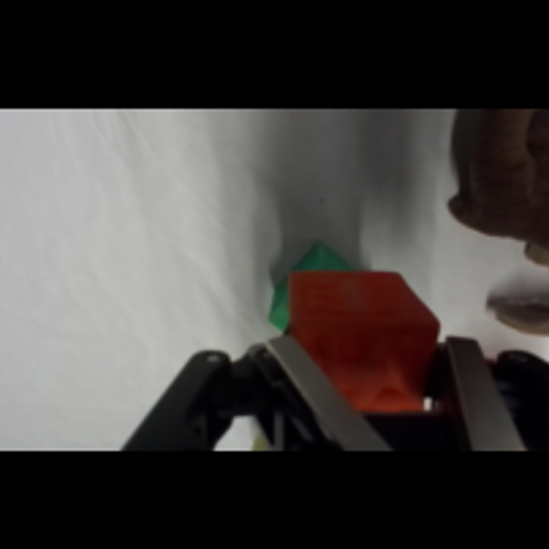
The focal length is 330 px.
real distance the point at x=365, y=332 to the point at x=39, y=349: 306 mm
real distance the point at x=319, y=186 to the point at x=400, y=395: 158 mm
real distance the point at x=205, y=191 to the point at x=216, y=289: 76 mm
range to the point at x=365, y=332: 115 mm
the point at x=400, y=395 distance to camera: 120 mm
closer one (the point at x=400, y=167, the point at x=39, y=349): the point at x=400, y=167
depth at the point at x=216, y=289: 265 mm
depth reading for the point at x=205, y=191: 242 mm
